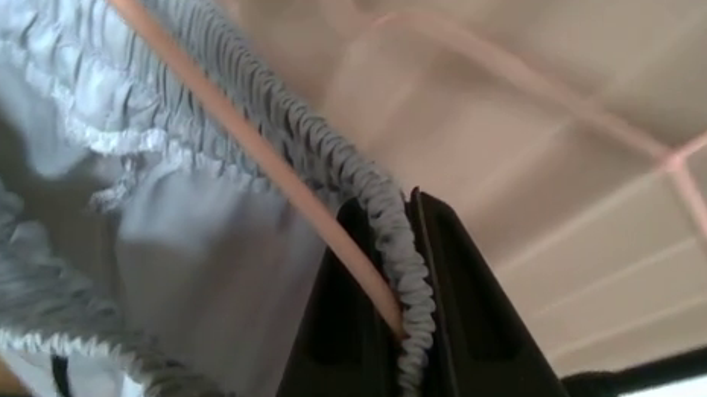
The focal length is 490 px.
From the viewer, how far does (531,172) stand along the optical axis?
0.535 m

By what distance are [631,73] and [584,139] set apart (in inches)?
3.46

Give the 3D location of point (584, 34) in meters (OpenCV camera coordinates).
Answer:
(0.176, -0.125, 0.376)

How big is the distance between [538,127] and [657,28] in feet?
0.419

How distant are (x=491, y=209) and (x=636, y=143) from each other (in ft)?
0.574

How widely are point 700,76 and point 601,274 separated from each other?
447 mm

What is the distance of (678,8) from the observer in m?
0.357

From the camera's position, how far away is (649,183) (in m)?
0.573

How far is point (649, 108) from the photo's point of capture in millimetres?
450

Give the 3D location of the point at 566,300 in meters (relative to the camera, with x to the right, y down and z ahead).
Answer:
(0.390, 0.187, 0.877)

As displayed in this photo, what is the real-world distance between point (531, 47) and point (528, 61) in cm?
1.5

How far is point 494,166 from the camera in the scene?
52.5 centimetres

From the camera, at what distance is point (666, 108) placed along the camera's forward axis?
451mm

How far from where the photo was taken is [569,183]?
554mm

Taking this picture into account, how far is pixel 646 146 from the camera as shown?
502mm

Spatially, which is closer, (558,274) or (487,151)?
(487,151)

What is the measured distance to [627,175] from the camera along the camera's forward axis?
54.9 centimetres

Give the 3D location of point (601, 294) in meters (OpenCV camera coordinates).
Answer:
(0.443, 0.171, 0.855)

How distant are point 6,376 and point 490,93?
2.951ft
